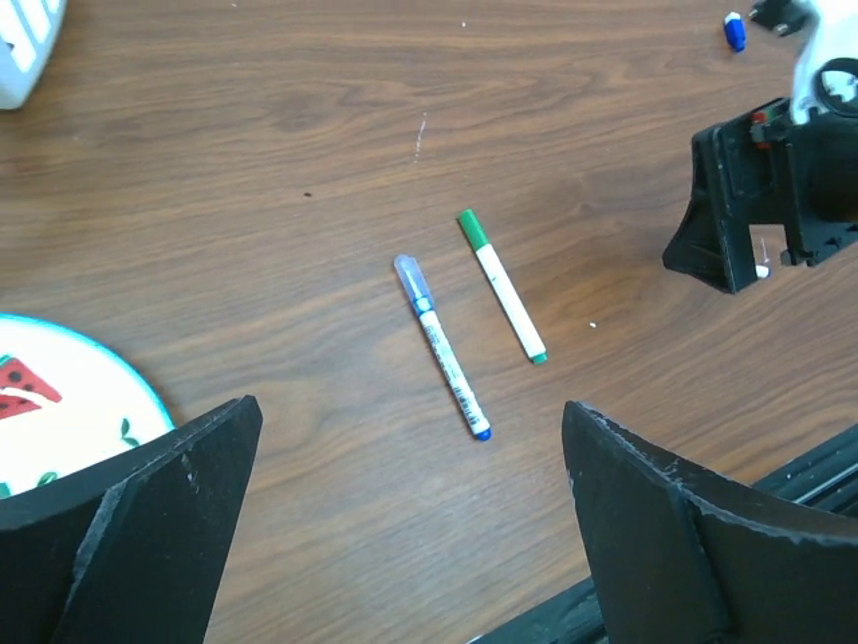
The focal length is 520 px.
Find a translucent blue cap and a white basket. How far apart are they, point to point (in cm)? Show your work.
Translucent blue cap: at (409, 274), depth ≈ 35.4 cm
White basket: at (34, 36), depth ≈ 29.1 cm
Gap across the image ≈ 24.3 cm
Depth gap = 35.4 - 29.1 = 6.3 cm
Distance = √(gap across the image² + depth gap²) = √(24.3² + 6.3²) = 25.1 cm
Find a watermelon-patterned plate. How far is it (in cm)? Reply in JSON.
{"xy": [75, 405], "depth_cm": 27.5}
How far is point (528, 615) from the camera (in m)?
0.334
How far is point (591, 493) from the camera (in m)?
0.120
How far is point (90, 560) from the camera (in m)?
0.076
